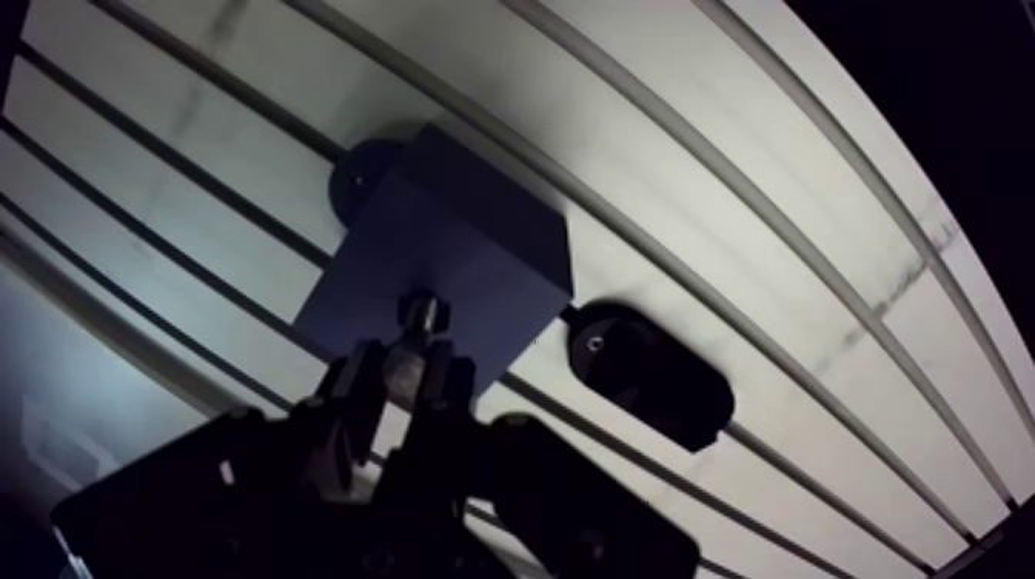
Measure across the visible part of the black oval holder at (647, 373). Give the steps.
True size ≈ 4.6 cm
Edges: (620, 407), (670, 333)
Size in the image = √((670 - 620)² + (407 - 333)²) = 89 px
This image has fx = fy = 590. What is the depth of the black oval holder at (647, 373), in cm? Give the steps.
Depth = focal length × true size / size in the image = 590 × 4.6 / 89 = 30.5 cm
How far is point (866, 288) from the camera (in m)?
0.268
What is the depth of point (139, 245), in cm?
27.5
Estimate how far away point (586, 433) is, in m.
0.325
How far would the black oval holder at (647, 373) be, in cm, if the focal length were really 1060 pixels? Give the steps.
Depth = focal length × true size / size in the image = 1060 × 4.6 / 89 = 54.8 cm
